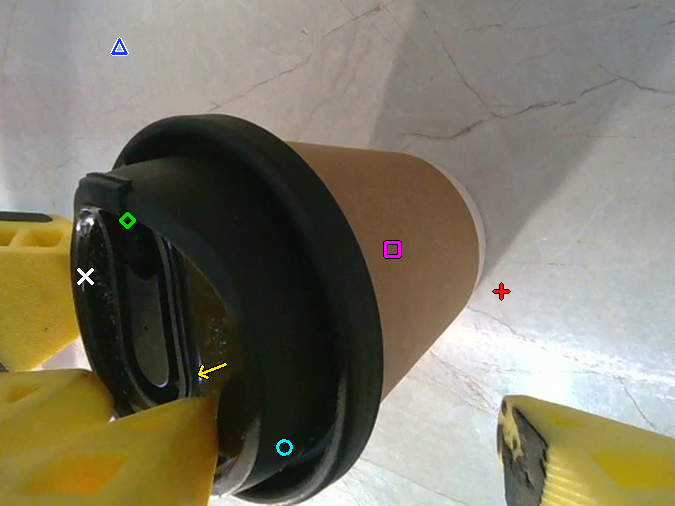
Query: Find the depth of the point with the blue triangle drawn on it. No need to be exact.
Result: Estimated at 27 cm.
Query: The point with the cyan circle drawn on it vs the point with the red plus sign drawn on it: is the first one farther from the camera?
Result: No
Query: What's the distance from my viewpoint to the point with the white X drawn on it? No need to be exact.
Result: The point with the white X drawn on it sits about 11 cm away.
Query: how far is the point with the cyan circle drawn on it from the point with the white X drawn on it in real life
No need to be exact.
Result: ~6 cm
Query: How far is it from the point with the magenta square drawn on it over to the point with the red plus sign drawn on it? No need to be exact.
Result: 7 cm
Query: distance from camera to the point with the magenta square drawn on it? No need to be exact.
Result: Looks like 10 cm.
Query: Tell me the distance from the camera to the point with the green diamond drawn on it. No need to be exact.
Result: Approximately 10 cm.
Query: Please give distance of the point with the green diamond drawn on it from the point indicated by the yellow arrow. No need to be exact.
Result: Estimated: 3 cm.
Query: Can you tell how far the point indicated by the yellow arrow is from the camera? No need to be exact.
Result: The camera is 10 cm from the point indicated by the yellow arrow.
